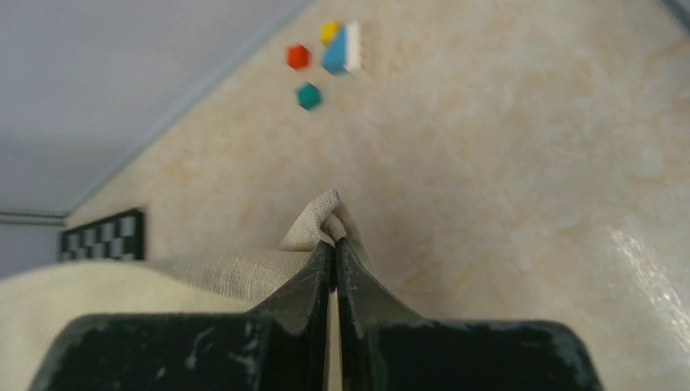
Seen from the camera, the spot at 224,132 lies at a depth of 23.7 inches.
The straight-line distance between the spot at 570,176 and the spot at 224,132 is 20.0 inches.
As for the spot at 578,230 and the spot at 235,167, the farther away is the spot at 235,167.
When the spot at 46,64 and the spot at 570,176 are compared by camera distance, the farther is the spot at 46,64.
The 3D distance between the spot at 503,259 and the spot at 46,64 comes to 26.7 inches.
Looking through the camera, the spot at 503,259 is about 14.2 inches away.
